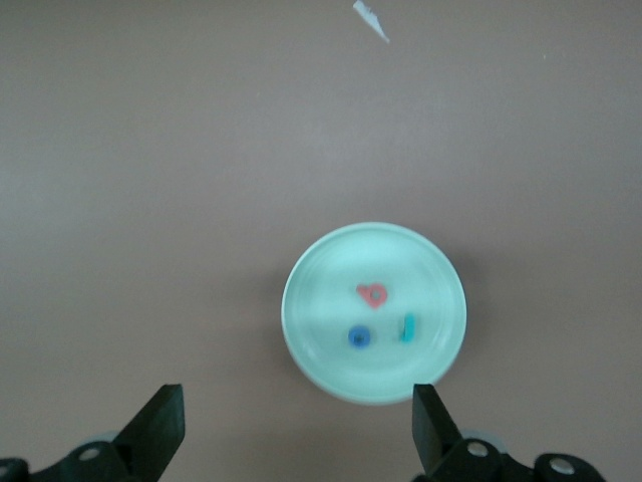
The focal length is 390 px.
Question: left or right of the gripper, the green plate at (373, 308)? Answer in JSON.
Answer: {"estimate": "right"}

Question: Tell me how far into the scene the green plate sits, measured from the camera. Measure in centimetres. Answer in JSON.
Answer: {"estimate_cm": 43.6}

